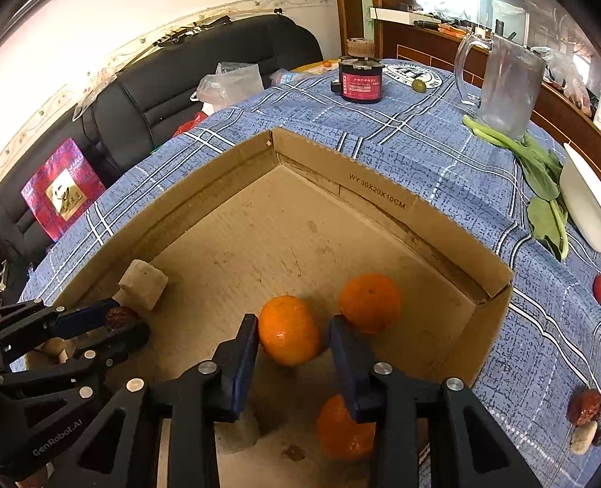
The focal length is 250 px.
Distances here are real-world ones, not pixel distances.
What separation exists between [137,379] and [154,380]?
0.075 meters

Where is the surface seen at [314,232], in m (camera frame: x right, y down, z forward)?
(0.010, -0.008, 0.166)

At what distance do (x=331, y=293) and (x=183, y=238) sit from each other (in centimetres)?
12.0

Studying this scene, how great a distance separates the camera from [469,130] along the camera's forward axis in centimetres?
23.6

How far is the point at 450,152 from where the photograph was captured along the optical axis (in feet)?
0.688

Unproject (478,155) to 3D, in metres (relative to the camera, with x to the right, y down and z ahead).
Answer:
(0.197, -0.100, 0.206)

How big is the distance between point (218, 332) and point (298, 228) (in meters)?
0.086

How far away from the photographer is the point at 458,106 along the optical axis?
27.6 cm

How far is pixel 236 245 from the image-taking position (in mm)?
166

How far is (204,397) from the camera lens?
0.196ft

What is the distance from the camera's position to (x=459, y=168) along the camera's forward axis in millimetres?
194

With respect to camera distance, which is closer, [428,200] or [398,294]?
[398,294]

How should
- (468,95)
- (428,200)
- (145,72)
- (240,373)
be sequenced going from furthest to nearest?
(145,72) → (468,95) → (428,200) → (240,373)

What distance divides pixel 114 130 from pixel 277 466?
3.547 ft

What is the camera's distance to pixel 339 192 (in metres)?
0.177

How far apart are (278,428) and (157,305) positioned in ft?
0.368

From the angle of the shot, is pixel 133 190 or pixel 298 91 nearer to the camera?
pixel 133 190

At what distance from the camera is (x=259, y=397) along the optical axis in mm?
109

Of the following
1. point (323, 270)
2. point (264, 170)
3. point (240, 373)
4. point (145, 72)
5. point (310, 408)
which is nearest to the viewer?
point (240, 373)

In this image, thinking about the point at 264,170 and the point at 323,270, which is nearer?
the point at 323,270

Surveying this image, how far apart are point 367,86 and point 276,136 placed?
0.563 ft

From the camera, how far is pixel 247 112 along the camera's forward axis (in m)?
0.259

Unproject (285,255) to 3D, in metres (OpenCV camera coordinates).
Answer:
(-0.010, 0.007, 0.158)
